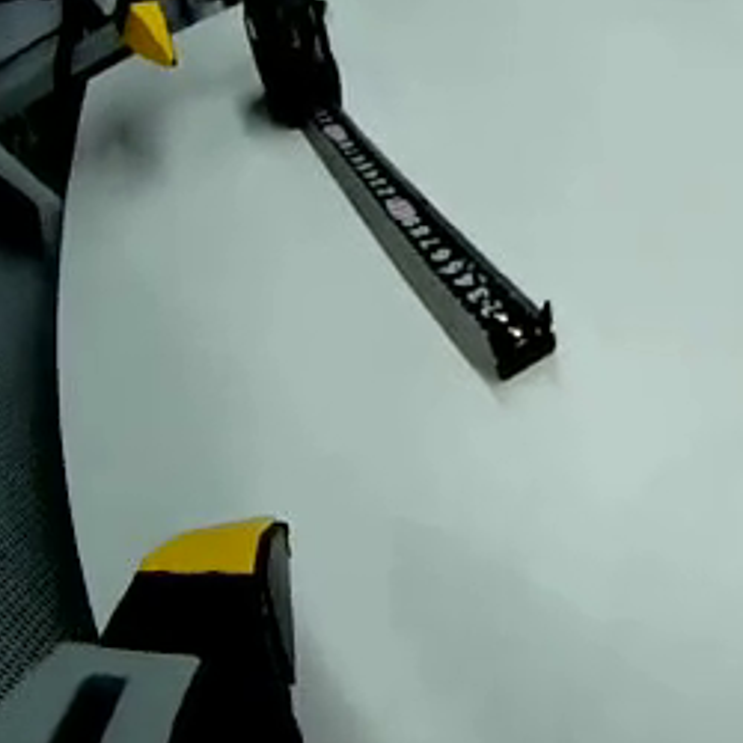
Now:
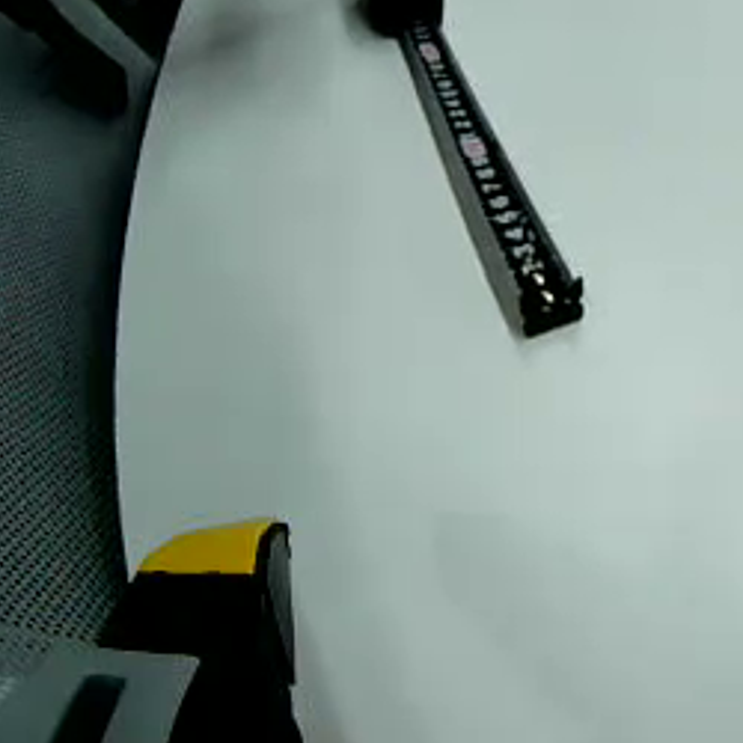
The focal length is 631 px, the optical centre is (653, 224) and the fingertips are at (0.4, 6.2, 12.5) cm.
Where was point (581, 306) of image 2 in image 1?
[553, 336]
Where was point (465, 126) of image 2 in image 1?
[388, 192]
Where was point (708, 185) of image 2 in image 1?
[643, 205]
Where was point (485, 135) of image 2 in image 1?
[411, 196]
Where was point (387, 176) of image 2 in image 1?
[317, 250]
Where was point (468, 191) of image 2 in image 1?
[405, 251]
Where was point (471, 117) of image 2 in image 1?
[392, 183]
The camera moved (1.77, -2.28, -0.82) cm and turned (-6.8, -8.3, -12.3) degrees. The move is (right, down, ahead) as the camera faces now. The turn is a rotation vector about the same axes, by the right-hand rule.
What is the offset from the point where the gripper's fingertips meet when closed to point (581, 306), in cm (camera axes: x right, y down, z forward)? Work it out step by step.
In image 1: (553, 336)
Lens distortion: small
Without the rotation = (553, 336) rotated by (6.8, 8.3, 12.3) degrees = (632, 246)
Parallax in y = 246 − 306 = -60 px
Pixels from centre = 246 − 224 = 22 px
Depth = (focal length × move down − pixels from centre × move ahead) ÷ parallax = (631 × (-2.28) − 22 × (-0.82)) ÷ (-60) = (-1438.68 − (-18.04)) ÷ (-60) = -1420.64 ÷ (-60) = 23.7 cm
Right of the camera = (x − centre x) × depth ÷ focal length = (581 − 653) × 23.7 ÷ 631 = -2.7 cm
Down from the camera = (y − centre y) × depth ÷ focal length = (306 − 224) × 23.7 ÷ 631 = 3.1 cm
From the fingertips = (right, down, depth) − fingertips = (-2.7, 3.1, 23.7) − (0.4, 6.2, 12.5) = (-3.1, -3.1, 11.2) cm
Between the fingers? no
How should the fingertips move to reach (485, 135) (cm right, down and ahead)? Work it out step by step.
In image 1: (411, 196)
Lens distortion: small
Without the rotation = (411, 196) rotated by (6.8, 8.3, 12.3) degrees = (526, 83)
Parallax in y = 83 − 135 = -52 px
Pixels from centre = 83 − 224 = -141 px
Depth = (focal length × move down − pixels from centre × move ahead) ÷ parallax = (631 × (-2.28) − (-141) × (-0.82)) ÷ (-52) = (-1438.68 − 115.62) ÷ (-52) = -1554.3 ÷ (-52) = 29.9 cm
Right of the camera ≈ -8.2 cm
Down from the camera ≈ -4.4 cm
From the fingertips = (right, down, depth) − fingertips = (-8.2, -4.4, 29.9) − (0.4, 6.2, 12.5) = (-8.6, -10.6, 17.4) cm
Between the fingers? no
